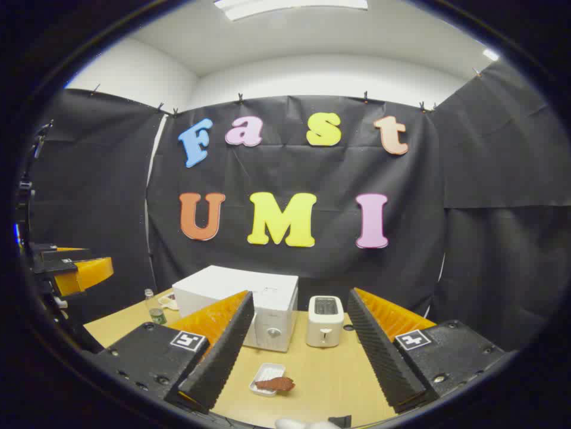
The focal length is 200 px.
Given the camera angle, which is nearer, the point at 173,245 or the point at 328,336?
the point at 328,336

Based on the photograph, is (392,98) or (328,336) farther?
(392,98)

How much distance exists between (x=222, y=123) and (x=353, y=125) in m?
0.822

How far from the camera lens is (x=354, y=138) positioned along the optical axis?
0.952 meters

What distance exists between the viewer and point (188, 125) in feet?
3.594

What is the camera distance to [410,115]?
86.8 centimetres

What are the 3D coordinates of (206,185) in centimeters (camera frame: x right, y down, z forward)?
(-47.0, -20.1, 105.6)

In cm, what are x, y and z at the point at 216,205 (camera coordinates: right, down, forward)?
(-39.6, -5.8, 104.8)

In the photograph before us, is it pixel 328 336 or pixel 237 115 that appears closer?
pixel 328 336

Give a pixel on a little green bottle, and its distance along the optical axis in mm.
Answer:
(153,308), 458 mm

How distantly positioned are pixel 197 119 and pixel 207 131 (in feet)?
0.607

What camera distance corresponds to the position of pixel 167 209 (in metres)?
1.090

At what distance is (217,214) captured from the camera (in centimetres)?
104.7

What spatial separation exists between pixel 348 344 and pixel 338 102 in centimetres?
144.3

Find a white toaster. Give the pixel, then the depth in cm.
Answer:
(324,321), 53.6 cm

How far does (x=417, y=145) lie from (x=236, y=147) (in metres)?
1.079

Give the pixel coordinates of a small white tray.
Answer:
[266,374]

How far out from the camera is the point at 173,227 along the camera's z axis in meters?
1.077

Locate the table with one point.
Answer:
[326,375]

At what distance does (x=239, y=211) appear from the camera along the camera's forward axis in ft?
3.413

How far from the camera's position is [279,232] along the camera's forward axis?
1.012 metres

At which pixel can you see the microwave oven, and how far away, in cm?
(275,312), 48.6 cm
